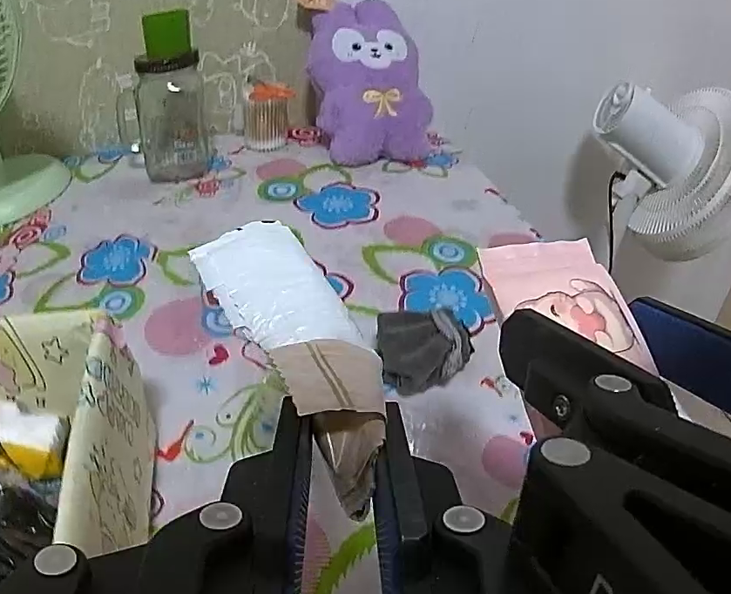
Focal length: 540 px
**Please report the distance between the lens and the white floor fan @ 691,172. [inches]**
26.2 inches

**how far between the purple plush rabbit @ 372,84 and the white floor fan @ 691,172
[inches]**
19.0 inches

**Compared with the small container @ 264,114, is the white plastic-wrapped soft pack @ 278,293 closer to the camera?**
Yes

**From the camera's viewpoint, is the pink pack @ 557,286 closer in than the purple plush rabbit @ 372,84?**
Yes

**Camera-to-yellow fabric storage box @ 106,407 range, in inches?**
8.2 inches

